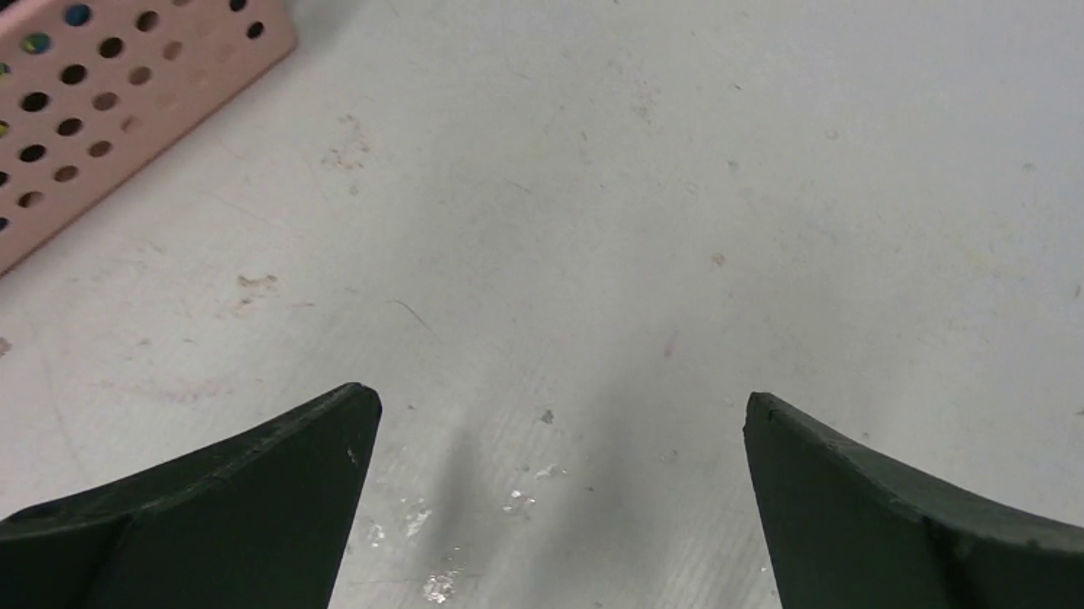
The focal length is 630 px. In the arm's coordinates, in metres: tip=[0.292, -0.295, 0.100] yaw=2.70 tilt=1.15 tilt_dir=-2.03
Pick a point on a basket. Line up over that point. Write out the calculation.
Basket: pixel (118, 54)
Spot straight below the gripper: (558, 439)
Gap right in the picture ~ -0.156 m
Gap up in the picture ~ 0.125 m
Picture right, in the arm's axes = (cos(yaw), sin(yaw)) = (cos(2.70), sin(2.70)) = (-0.904, 0.427)
Picture up, in the arm's axes = (-sin(yaw), cos(yaw)) = (-0.427, -0.904)
Move = gap right * picture right + gap up * picture up = -0.156 * (-0.904, 0.427) + 0.125 * (-0.427, -0.904) = (0.088, -0.180) m
Target = tip + move = (0.292, -0.295) + (0.088, -0.180) = (0.380, -0.475) m
Distance to move = sqrt(0.088**2 + (-0.180)**2) = 0.200 m
Already lined up (within 0.02 m)? 0.200 >= 0.02, so no
